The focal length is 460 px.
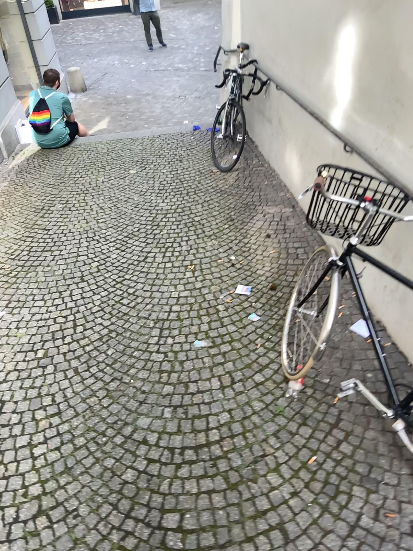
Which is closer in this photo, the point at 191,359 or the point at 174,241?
the point at 191,359

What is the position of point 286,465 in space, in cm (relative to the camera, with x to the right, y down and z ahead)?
(34, 82, 192)

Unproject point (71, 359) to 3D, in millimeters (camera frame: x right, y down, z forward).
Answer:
(-754, 503, 2551)

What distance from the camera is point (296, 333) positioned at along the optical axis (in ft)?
7.66

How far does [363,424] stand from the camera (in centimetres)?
203

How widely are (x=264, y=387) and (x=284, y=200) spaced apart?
2.10 m

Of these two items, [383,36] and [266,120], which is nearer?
[383,36]

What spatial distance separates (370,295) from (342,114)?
3.54 ft

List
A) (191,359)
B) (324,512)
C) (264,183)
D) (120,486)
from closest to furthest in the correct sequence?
(324,512) < (120,486) < (191,359) < (264,183)

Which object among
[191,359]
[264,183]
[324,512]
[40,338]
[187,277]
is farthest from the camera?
[264,183]

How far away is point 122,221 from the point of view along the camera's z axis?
3.90 m

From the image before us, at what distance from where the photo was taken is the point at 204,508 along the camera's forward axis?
5.95 feet

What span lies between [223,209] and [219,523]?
265 cm

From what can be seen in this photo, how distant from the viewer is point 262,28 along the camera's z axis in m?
4.13

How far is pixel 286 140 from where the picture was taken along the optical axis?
3990 millimetres

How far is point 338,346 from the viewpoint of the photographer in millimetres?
2418

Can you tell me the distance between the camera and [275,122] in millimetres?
4246

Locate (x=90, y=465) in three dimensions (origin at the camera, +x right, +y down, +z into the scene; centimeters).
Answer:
(-51, 86, 201)

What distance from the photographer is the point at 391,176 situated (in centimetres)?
224

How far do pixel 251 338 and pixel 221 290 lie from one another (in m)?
0.49

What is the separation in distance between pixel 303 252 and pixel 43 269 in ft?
6.22

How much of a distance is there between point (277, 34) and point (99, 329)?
2.75 m

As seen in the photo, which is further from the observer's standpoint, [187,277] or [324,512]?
[187,277]
